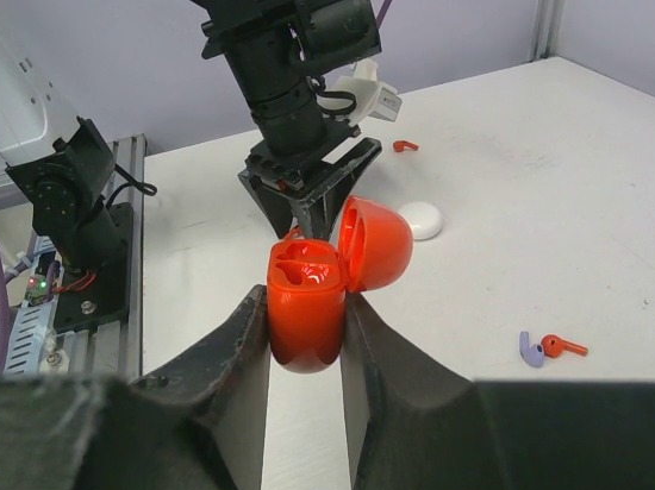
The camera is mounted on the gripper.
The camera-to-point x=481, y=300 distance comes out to 40.4 centimeters.
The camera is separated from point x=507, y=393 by 3.5 centimeters.
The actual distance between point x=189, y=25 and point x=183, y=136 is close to 17.8 centimeters.
